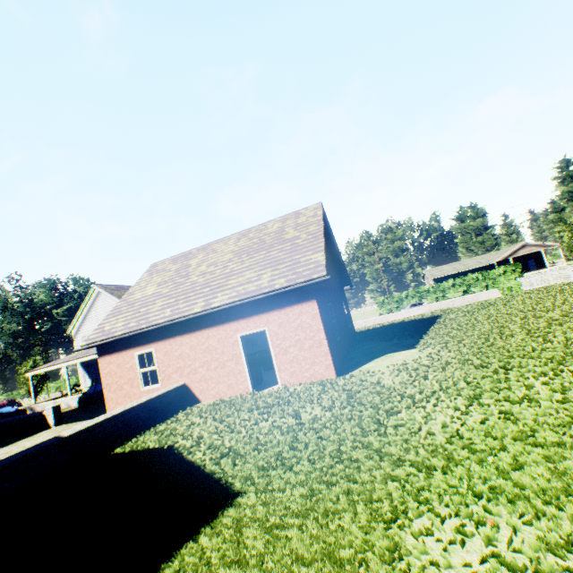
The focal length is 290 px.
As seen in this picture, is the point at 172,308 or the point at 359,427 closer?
the point at 359,427

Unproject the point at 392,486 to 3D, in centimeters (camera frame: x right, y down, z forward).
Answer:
(126, 237, 339)

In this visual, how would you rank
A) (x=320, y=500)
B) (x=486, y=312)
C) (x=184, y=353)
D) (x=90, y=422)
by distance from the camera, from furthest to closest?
(x=486, y=312) → (x=184, y=353) → (x=90, y=422) → (x=320, y=500)

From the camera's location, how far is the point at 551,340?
289 inches

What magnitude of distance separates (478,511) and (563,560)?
2.09 ft

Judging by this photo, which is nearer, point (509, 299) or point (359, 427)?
point (359, 427)

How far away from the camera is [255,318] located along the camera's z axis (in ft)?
34.6

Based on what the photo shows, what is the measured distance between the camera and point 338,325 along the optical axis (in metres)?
13.2

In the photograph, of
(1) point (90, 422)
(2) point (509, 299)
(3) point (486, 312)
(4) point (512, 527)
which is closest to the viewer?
(4) point (512, 527)

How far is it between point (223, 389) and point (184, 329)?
9.24ft

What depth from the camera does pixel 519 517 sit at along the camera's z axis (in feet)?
8.48

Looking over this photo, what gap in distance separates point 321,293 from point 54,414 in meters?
13.7

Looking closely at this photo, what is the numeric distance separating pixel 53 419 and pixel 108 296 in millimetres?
21605

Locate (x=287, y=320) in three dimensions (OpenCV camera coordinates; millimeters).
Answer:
(48, 1193, 10180)

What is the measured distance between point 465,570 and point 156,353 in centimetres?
1176

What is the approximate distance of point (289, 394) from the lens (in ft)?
28.9

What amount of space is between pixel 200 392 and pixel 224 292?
3997mm

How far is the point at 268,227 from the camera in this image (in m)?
15.3

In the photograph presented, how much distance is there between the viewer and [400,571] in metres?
2.34

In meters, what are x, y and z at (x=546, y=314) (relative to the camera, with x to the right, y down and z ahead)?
(9.60, 1.04, 10.58)

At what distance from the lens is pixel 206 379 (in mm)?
11094

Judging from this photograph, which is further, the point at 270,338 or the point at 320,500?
the point at 270,338

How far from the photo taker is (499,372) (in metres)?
6.14
